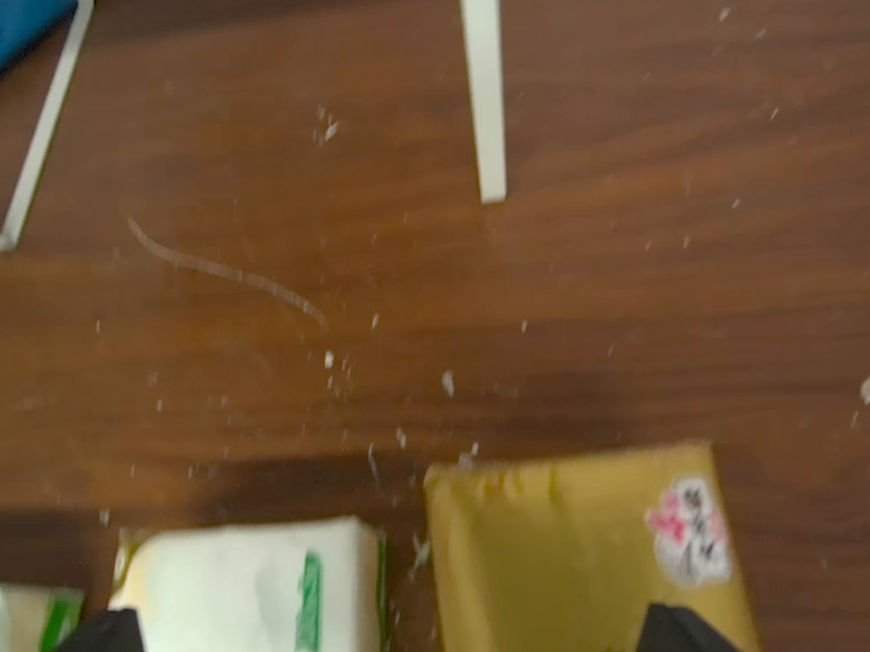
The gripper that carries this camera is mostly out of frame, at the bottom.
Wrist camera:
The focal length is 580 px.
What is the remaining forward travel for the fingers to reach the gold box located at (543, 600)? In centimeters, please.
~4.4 cm
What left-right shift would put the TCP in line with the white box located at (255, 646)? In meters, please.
Left 0.038 m
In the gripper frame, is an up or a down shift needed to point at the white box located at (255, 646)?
Down
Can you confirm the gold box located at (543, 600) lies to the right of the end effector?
Yes
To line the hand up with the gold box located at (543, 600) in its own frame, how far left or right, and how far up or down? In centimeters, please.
Right 4.2 cm, then down 4.3 cm
